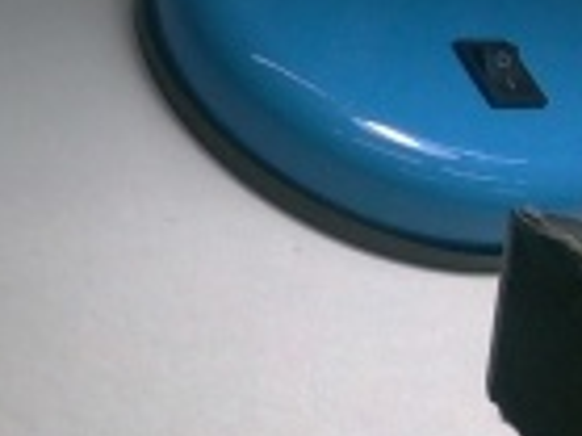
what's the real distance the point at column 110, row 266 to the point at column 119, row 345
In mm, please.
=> 19 mm
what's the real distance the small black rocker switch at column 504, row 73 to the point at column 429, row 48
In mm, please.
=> 18 mm
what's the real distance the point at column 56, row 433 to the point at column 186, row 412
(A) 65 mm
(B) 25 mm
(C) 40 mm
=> (B)
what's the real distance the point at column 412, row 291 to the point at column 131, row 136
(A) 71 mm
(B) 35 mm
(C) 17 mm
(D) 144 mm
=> (A)
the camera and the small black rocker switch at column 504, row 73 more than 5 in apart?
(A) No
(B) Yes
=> (B)
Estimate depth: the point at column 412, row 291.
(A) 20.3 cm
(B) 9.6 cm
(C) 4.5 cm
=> (A)
